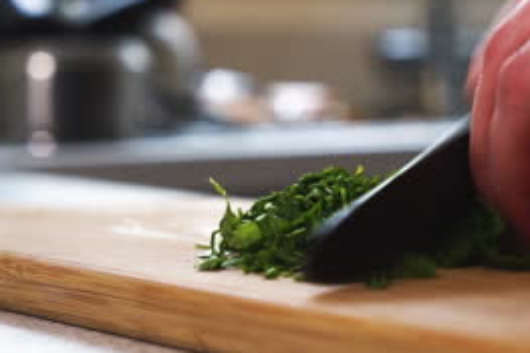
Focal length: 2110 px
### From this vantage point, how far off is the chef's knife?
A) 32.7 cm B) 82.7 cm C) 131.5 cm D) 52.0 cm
B)

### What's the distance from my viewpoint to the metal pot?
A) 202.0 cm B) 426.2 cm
A)

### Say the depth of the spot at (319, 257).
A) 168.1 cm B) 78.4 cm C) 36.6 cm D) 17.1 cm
B)

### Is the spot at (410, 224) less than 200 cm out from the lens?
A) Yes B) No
A)

